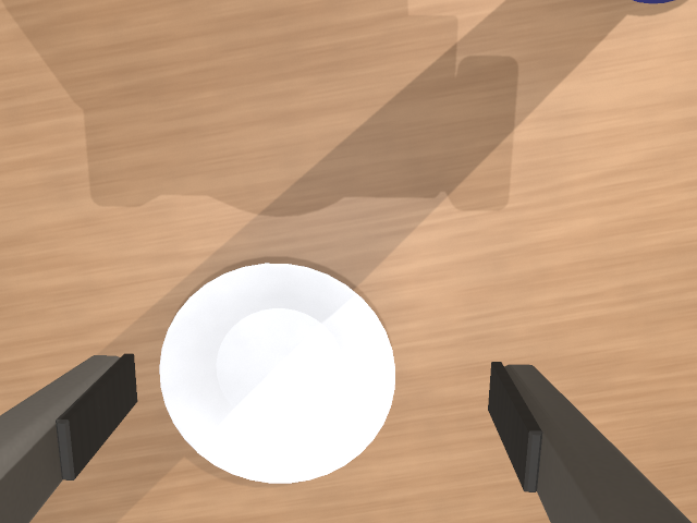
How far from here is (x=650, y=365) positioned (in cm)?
40.1

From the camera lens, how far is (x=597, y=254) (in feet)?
1.258

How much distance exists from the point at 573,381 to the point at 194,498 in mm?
280

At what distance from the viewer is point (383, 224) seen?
37.8 cm

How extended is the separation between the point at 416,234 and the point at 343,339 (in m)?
0.084

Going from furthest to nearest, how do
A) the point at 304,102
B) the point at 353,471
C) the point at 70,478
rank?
the point at 353,471, the point at 304,102, the point at 70,478

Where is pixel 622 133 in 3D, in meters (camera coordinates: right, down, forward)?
(0.172, -0.080, 0.367)

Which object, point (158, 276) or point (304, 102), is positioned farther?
point (158, 276)

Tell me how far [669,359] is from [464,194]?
183 mm

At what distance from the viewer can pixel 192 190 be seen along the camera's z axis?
0.373m

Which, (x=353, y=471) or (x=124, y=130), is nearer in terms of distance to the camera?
(x=124, y=130)

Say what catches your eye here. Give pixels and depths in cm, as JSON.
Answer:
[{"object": "plate", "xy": [277, 373], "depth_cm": 39.6}]

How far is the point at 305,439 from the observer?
401mm

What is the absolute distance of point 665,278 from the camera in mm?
387

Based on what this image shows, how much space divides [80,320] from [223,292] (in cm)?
10.4

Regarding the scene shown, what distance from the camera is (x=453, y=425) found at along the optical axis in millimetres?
409

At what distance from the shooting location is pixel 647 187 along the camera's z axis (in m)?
0.374

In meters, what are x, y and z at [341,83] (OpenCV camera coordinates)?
(-0.004, -0.109, 0.359)
